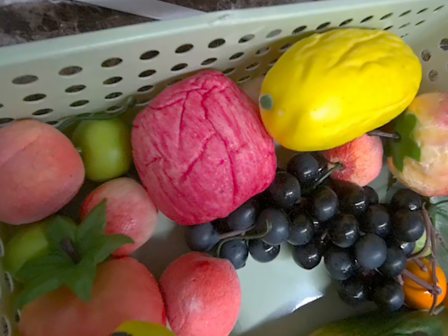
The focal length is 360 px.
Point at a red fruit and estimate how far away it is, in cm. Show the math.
Position in the image: (203, 145)
Opposite edges: (170, 86), (232, 211)
Size in the image = √((232 - 170)² + (211 - 86)²) = 140 px
Real size ≈ 5.9 cm
Distance from the camera = focal length × real size / size in the image = 360 × 5.9 / 140 = 15.2 cm
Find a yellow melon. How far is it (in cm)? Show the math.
Position in the image: (339, 85)
Opposite edges: (316, 34), (361, 136)
Size in the image = √((361 - 316)² + (136 - 34)²) = 111 px
Real size ≈ 4.9 cm
Distance from the camera = focal length × real size / size in the image = 360 × 4.9 / 111 = 15.9 cm
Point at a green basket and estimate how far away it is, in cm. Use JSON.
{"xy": [148, 35], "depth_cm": 13.3}
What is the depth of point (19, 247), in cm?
14.9
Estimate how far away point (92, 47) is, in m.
0.125
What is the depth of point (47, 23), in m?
0.198
